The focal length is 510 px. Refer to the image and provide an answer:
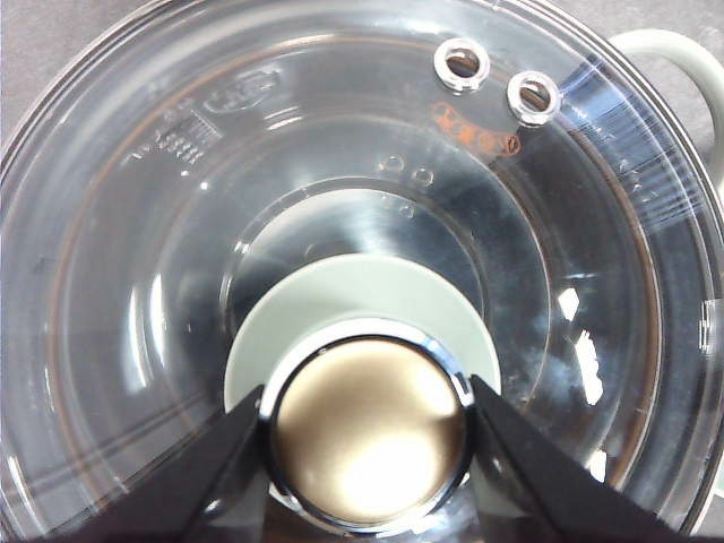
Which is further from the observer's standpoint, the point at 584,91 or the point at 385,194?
the point at 385,194

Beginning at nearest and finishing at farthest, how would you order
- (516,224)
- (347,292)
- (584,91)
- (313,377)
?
1. (313,377)
2. (347,292)
3. (584,91)
4. (516,224)

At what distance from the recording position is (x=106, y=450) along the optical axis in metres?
0.187

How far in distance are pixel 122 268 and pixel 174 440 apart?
0.079 meters

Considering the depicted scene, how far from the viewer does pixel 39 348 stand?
168 millimetres

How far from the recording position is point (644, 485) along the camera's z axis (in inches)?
7.09

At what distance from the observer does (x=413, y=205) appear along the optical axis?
0.848 ft

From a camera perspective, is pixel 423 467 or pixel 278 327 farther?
pixel 278 327

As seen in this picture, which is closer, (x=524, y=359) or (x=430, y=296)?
(x=430, y=296)

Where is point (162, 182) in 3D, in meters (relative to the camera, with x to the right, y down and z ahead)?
(-0.080, -0.033, 0.193)

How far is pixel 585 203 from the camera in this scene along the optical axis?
19.1cm

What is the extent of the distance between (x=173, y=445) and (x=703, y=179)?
222 millimetres

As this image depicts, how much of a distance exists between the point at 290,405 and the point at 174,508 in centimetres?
3.1

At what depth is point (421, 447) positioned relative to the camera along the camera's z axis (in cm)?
10.3

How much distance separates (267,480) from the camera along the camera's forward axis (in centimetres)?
11.0

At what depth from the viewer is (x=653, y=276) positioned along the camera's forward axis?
17.9 centimetres

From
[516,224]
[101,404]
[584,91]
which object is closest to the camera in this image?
[584,91]

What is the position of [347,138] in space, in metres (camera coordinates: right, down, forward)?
(-0.013, -0.060, 0.234)

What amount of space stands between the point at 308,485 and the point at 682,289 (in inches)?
5.46

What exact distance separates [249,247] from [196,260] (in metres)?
0.027

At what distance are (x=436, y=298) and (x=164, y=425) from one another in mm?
151

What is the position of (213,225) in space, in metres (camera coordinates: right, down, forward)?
(-0.074, -0.021, 0.234)

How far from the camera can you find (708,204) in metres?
0.160
